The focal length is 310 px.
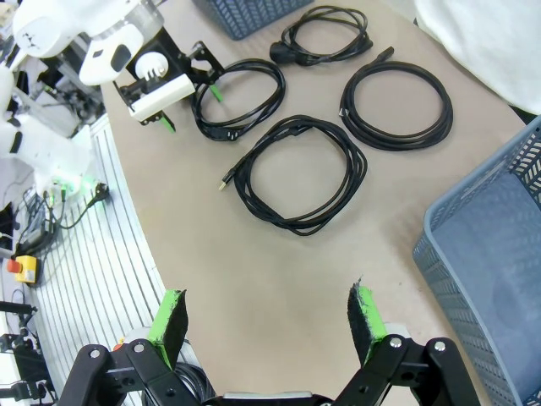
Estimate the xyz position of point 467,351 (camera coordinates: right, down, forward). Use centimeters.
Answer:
(23.2, 16.8, 27.9)

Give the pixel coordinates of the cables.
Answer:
[296,172]

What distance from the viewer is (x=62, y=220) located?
2.350ft

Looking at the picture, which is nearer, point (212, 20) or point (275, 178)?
point (275, 178)

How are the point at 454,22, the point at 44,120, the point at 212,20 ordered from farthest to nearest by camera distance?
the point at 44,120 > the point at 212,20 > the point at 454,22

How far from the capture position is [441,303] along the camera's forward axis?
303 millimetres

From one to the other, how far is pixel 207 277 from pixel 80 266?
46.2 cm

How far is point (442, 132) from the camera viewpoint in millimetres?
366

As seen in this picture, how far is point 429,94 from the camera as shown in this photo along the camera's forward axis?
0.399 metres

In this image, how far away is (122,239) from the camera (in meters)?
0.640

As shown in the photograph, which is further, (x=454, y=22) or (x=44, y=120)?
(x=44, y=120)

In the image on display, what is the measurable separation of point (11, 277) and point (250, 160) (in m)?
0.880

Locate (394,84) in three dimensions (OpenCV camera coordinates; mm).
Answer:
(193, -192, 420)

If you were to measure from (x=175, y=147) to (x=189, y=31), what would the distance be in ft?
1.035

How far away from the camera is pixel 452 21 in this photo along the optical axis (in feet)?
1.202

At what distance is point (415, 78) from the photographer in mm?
413

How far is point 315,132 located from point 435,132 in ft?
0.565

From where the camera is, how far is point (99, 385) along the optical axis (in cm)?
7.3
